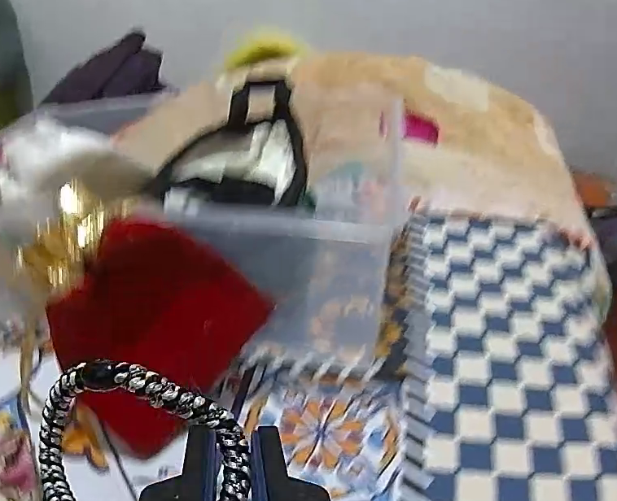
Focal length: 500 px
In the actual world, the point at (137, 333) is how far from the point at (295, 392)? Measure in centimeters.
6.9
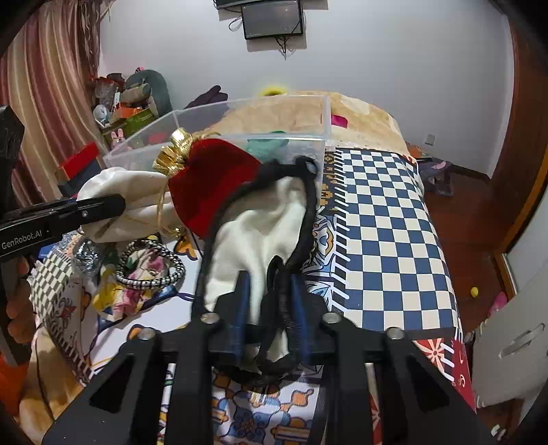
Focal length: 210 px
In the actual world, the point at (159, 314) is how far from the point at (122, 122)? Measure in centimeters.
168.9
